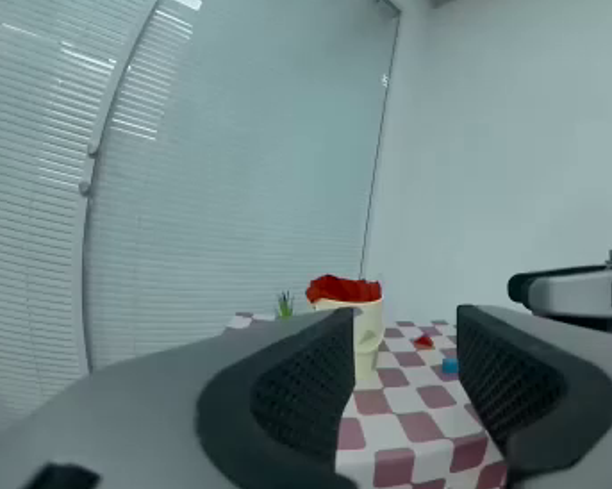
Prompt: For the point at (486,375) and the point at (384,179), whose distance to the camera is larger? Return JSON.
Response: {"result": "point at (384,179)"}

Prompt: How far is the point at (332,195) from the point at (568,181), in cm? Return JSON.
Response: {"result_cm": 96.1}

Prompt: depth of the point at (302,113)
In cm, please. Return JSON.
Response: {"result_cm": 100.5}

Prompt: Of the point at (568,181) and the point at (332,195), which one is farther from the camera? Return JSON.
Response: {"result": "point at (332,195)"}

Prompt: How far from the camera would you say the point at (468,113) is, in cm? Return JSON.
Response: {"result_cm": 99.2}

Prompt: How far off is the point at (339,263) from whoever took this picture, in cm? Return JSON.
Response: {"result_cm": 122.3}

